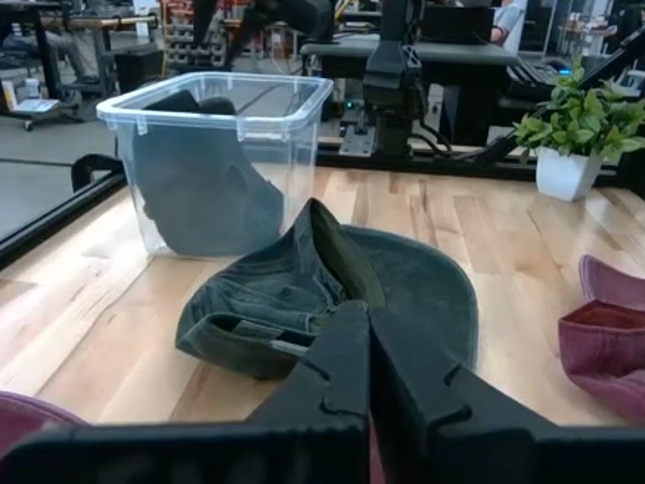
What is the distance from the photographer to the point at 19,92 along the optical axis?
3836 millimetres

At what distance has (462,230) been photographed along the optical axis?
1.744 feet

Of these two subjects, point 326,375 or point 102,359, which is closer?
point 326,375

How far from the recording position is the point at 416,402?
0.215 feet

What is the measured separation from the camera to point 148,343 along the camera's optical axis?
327 millimetres

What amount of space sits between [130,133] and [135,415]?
23.2 centimetres

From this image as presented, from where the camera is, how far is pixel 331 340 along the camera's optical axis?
0.279ft

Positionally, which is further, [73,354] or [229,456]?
[73,354]

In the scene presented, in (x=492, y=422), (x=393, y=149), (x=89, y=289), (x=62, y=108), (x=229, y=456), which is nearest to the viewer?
(x=229, y=456)

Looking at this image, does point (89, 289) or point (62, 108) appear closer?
point (89, 289)

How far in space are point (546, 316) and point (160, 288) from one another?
1.034 ft

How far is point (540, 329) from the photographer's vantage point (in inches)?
14.89

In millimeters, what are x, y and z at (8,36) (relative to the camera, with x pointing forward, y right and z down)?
(3850, -2539, -1664)

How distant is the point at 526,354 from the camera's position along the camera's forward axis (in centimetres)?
35.0

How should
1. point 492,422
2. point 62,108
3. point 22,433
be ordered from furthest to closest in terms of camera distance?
point 62,108, point 22,433, point 492,422

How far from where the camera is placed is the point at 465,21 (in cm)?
113.0

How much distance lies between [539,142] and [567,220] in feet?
0.426

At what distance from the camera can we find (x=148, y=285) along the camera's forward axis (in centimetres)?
38.1

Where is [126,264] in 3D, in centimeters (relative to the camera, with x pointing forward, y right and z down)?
(40.8, -16.7, 2.0)

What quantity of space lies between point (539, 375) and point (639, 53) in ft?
1.832

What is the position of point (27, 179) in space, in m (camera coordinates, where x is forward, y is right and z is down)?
(2.550, -1.576, -0.335)

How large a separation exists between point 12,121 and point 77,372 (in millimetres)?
3944

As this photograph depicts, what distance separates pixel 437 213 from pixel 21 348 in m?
0.434
